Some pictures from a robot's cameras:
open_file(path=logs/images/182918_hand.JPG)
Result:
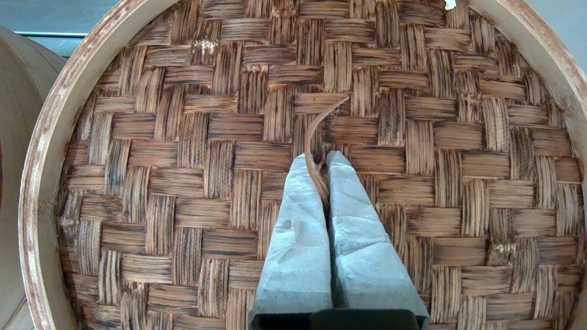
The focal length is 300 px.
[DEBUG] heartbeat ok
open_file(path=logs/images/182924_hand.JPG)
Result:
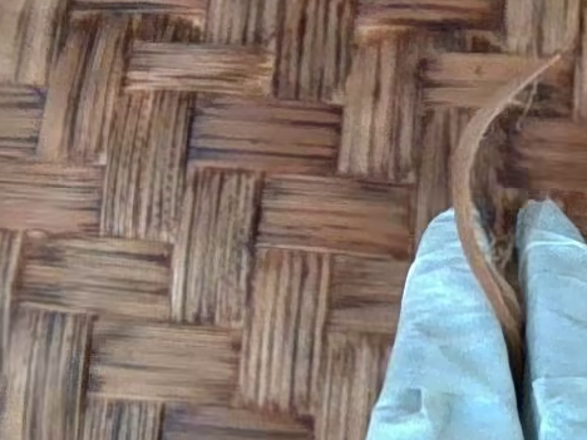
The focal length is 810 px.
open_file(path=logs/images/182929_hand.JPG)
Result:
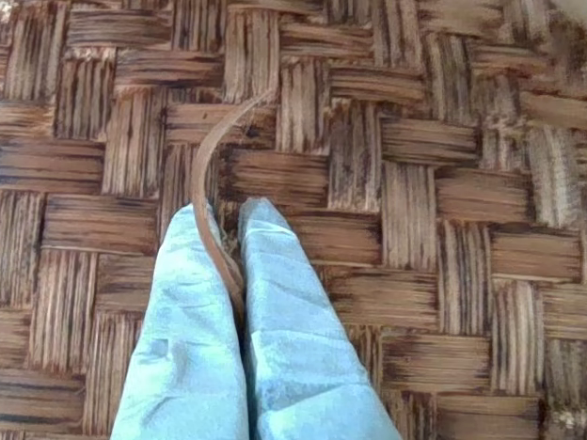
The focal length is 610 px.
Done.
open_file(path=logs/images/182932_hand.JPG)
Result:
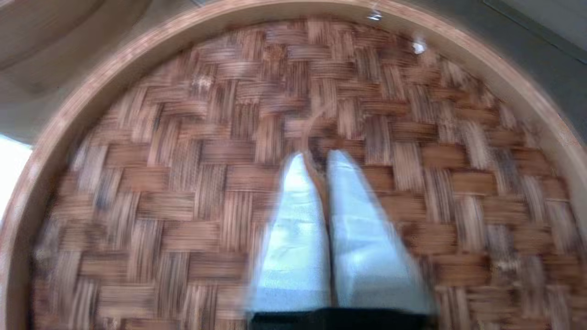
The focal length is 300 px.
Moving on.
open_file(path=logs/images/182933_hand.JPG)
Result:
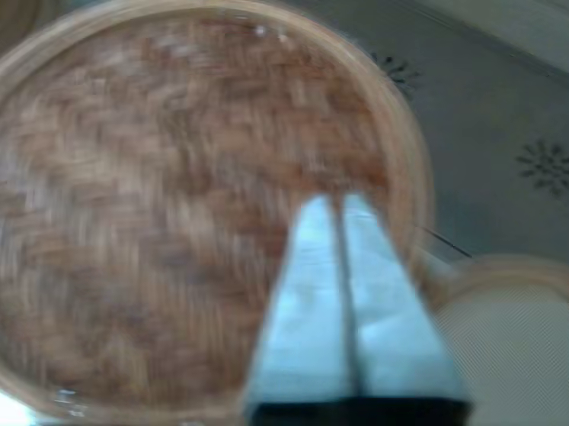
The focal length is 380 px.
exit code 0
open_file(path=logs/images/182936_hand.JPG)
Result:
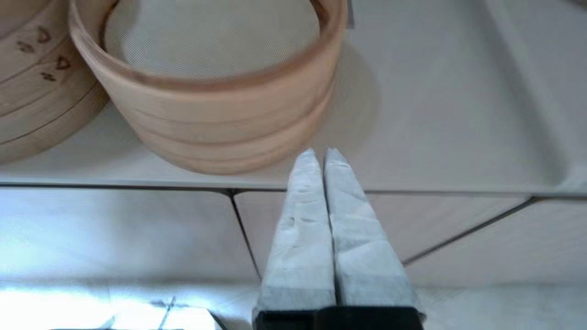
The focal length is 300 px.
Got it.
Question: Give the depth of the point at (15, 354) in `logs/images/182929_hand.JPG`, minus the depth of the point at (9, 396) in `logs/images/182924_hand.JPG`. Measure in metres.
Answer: -0.027m.

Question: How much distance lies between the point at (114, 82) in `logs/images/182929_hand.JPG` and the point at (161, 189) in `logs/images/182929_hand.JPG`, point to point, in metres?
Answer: 0.031m.

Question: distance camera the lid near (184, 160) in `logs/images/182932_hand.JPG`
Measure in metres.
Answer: 0.143m.

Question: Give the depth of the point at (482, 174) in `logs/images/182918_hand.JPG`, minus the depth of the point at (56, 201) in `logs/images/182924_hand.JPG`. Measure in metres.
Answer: -0.037m.

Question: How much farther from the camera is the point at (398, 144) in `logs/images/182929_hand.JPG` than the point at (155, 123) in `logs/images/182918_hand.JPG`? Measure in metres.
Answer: 0.027m.

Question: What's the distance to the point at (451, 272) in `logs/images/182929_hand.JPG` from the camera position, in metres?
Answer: 0.159m.

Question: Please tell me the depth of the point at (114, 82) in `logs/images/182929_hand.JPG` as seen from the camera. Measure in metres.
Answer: 0.150m.

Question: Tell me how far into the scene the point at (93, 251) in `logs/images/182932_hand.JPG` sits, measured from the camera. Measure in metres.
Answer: 0.128m.

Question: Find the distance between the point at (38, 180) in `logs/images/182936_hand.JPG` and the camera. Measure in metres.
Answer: 0.305m.

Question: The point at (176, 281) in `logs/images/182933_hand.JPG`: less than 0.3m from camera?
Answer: Yes.

